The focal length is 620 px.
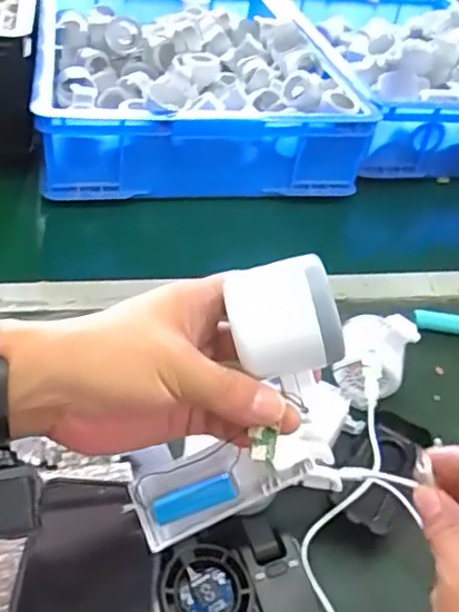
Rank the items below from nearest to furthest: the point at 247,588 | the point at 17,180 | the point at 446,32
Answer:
1. the point at 247,588
2. the point at 17,180
3. the point at 446,32

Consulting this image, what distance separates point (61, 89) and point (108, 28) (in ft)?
0.449

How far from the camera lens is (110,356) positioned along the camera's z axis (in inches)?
11.92

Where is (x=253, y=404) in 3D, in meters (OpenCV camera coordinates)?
(0.012, 0.047, 0.314)

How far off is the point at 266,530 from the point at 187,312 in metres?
0.186

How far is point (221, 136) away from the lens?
0.711 metres

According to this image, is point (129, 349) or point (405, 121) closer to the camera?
point (129, 349)

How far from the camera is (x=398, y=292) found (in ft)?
2.260

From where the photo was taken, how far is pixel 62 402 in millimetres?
306

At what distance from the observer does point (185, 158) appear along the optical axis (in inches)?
28.70

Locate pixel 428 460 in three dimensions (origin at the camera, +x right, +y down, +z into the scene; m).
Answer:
(0.106, 0.081, 0.348)

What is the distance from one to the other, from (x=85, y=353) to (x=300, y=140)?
0.515 metres

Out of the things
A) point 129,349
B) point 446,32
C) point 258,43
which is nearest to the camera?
point 129,349

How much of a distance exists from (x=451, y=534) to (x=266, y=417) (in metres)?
0.110

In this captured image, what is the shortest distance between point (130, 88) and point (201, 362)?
22.34 inches

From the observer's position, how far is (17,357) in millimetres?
299

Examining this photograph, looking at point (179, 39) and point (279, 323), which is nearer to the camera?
point (279, 323)

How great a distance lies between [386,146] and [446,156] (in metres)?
0.093

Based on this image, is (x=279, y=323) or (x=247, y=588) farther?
(x=247, y=588)

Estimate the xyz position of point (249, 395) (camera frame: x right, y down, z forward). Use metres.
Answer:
(0.010, 0.043, 0.315)

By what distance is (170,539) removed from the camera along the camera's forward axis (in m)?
0.370

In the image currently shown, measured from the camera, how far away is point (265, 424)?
31.8 cm

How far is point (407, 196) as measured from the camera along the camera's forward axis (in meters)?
0.890
